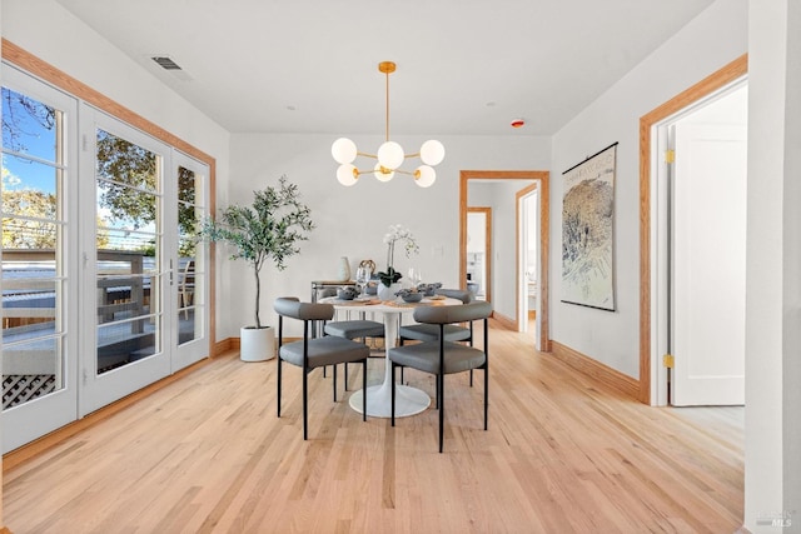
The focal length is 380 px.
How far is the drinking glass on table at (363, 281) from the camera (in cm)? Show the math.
Opposite edges: (363, 266), (363, 296)
Physical size ≈ 26.5 cm
Apparent size = 296 − 266 = 30 px
Depth = focal length × physical size / apparent size = 380 × 26.5 / 30 = 335.7 cm
